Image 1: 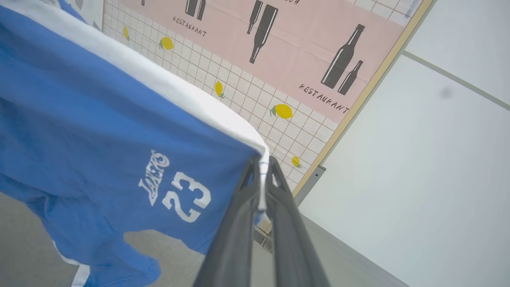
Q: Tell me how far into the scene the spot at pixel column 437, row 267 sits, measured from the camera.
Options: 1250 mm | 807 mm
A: 807 mm
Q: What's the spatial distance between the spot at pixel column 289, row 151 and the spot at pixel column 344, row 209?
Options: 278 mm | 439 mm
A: 439 mm
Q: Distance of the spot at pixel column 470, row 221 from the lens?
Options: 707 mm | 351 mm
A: 707 mm
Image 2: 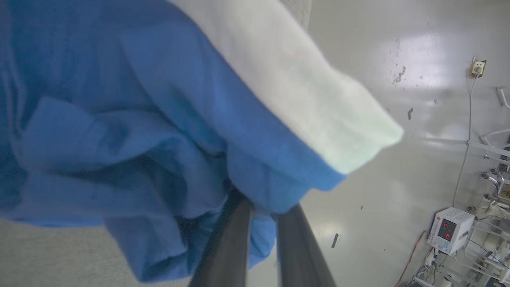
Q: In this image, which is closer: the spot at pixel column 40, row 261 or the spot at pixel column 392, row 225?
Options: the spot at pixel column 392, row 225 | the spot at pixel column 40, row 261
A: the spot at pixel column 40, row 261
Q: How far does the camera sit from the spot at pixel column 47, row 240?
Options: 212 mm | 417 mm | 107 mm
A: 107 mm
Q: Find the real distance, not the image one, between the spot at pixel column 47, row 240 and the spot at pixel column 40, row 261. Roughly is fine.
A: 15 mm
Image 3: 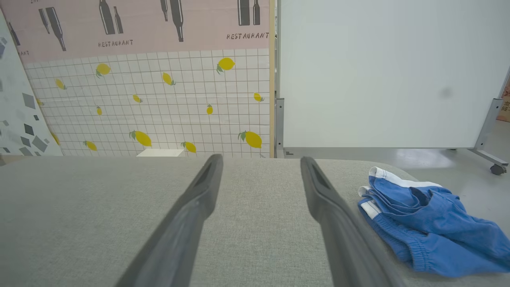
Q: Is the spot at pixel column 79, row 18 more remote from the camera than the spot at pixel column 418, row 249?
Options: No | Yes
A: Yes
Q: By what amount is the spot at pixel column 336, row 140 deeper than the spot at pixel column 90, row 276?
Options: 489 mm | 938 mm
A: 938 mm
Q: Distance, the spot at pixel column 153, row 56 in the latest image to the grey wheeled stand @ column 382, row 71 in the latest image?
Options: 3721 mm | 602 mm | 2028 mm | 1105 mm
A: 1105 mm
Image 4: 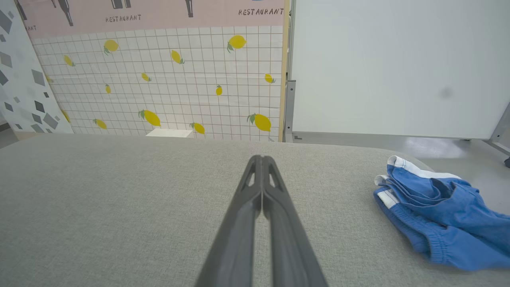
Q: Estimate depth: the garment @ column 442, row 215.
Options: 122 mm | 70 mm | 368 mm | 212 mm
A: 212 mm
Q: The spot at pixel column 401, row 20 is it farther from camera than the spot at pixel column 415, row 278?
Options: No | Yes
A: Yes
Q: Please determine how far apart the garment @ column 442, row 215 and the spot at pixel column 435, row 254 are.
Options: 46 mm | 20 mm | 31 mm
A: 46 mm
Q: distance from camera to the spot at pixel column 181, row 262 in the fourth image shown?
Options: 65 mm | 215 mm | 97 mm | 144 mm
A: 215 mm
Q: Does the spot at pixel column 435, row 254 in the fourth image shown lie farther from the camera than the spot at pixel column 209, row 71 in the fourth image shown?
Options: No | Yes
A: No
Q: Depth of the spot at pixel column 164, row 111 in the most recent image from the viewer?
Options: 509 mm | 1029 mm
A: 1029 mm
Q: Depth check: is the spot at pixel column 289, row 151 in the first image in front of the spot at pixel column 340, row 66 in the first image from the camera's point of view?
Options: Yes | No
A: No
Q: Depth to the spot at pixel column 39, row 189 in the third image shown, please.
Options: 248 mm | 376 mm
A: 376 mm
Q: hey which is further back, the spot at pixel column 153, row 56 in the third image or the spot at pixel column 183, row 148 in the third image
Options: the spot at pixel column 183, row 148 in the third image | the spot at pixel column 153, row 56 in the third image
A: the spot at pixel column 183, row 148 in the third image
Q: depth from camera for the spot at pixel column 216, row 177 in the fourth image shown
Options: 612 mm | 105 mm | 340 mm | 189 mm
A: 340 mm
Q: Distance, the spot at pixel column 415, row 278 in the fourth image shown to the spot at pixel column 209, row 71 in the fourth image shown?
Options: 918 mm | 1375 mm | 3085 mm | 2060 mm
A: 918 mm
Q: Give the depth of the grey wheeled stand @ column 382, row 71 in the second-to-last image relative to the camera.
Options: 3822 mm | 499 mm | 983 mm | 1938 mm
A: 983 mm
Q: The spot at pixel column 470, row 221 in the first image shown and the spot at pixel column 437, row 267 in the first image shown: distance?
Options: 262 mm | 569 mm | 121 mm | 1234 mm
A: 262 mm
